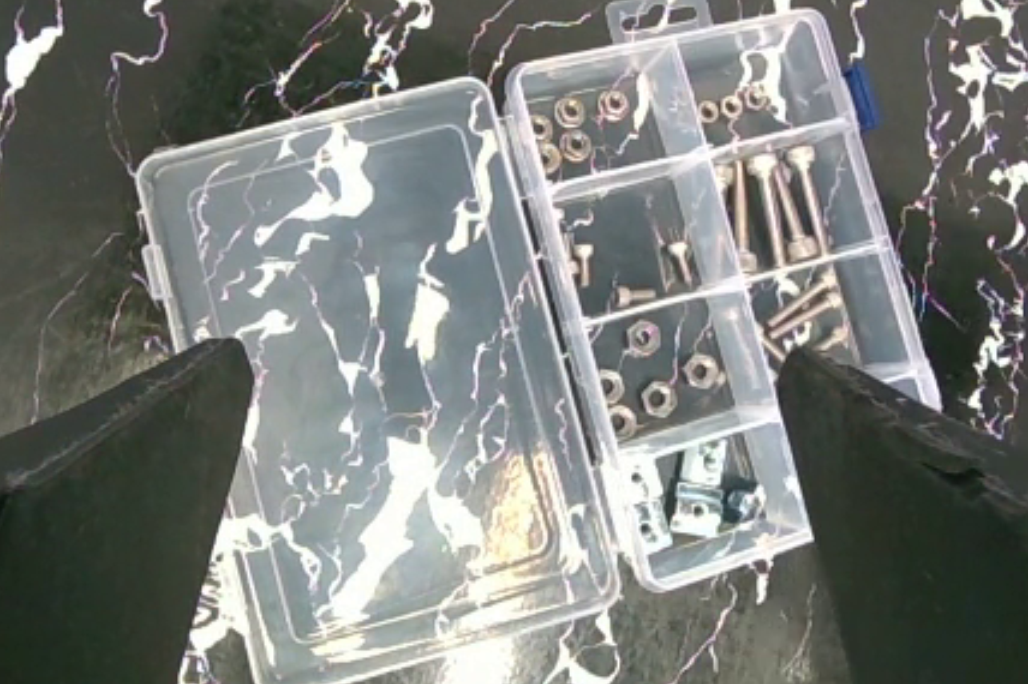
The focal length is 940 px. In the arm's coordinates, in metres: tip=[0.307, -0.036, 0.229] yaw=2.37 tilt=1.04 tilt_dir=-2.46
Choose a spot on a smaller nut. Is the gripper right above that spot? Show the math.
Smaller nut: pixel (659, 399)
Going straight down, the gripper lands at: (409, 393)
Gap right in the image ≈ 0.100 m
Gap up in the image ≈ -0.001 m
Image right, in the arm's axes = (cos(yaw), sin(yaw)) = (cos(2.37), sin(2.37)) = (-0.717, 0.697)
Image up, in the arm's axes = (-sin(yaw), cos(yaw)) = (-0.697, -0.717)
Move = gap right · image right + gap up · image up = 0.100 · (-0.717, 0.697) + (-0.001) · (-0.697, -0.717) = (-0.071, 0.070) m
Goal = tip + move = (0.307, -0.036) + (-0.071, 0.070) = (0.236, 0.034) m
Length of the move = √((-0.071)² + 0.070²) = 0.100 m
Lined up (within 0.02 m)? 0.100 ≥ 0.02, so no
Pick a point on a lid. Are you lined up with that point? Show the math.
Lid: pixel (419, 502)
Going straight down, the gripper lands at: (409, 393)
Gap right in the image ≈ 0.004 m
Gap up in the image ≈ -0.042 m
Image right, in the arm's axes = (cos(yaw), sin(yaw)) = (cos(2.37), sin(2.37)) = (-0.717, 0.697)
Image up, in the arm's axes = (-sin(yaw), cos(yaw)) = (-0.697, -0.717)
Move = gap right · image right + gap up · image up = 0.004 · (-0.717, 0.697) + (-0.042) · (-0.697, -0.717) = (0.026, 0.033) m
Goal = tip + move = (0.307, -0.036) + (0.026, 0.033) = (0.333, -0.003) m
Length of the move = √(0.026² + 0.033²) = 0.042 m
Lined up (within 0.02 m)? 0.042 ≥ 0.02, so no
